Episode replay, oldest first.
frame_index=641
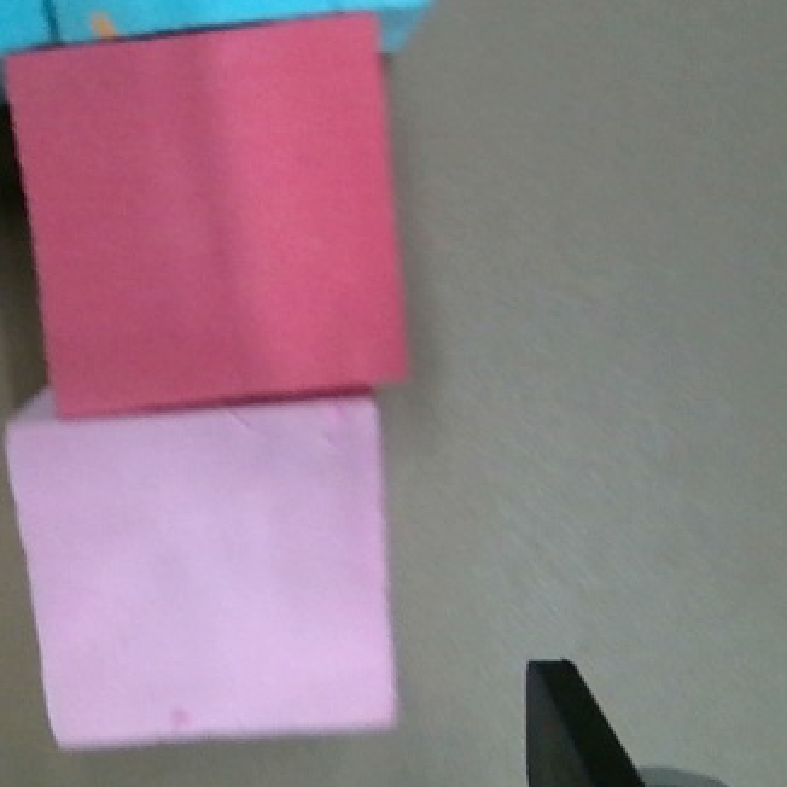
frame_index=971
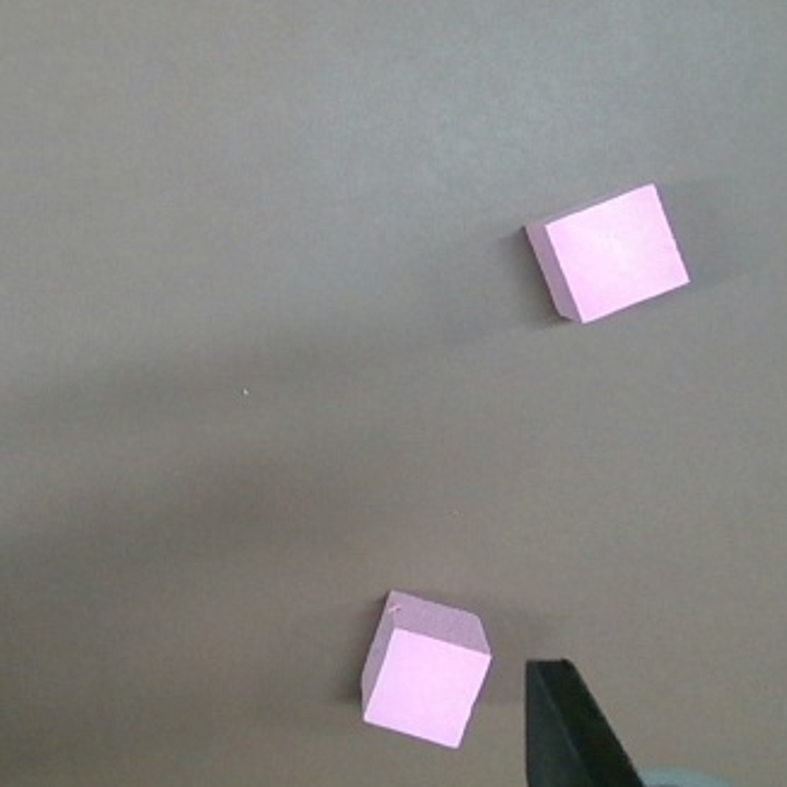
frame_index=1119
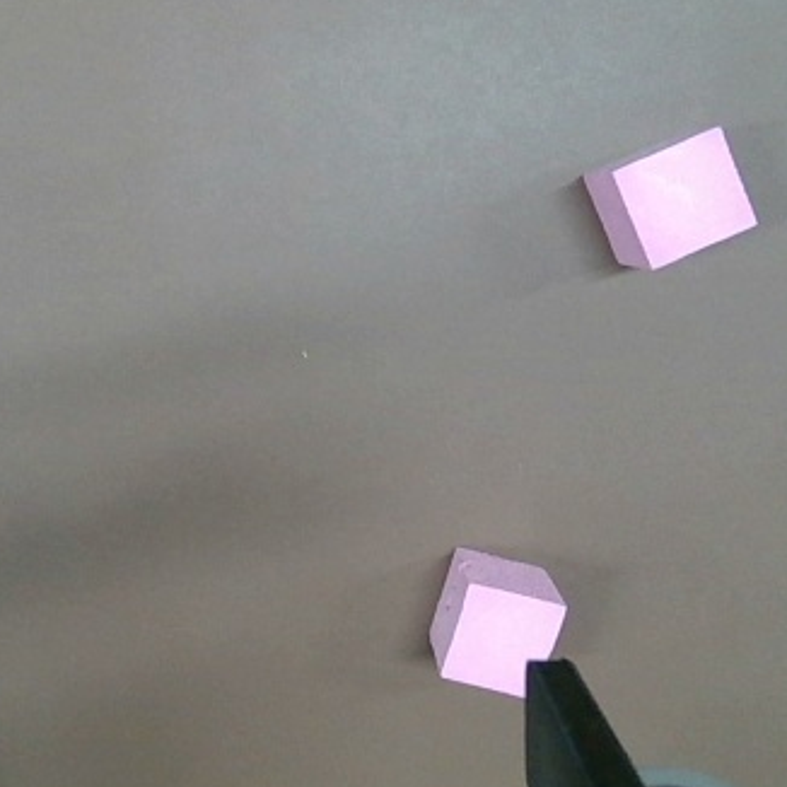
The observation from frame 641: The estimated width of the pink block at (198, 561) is 0.06m.
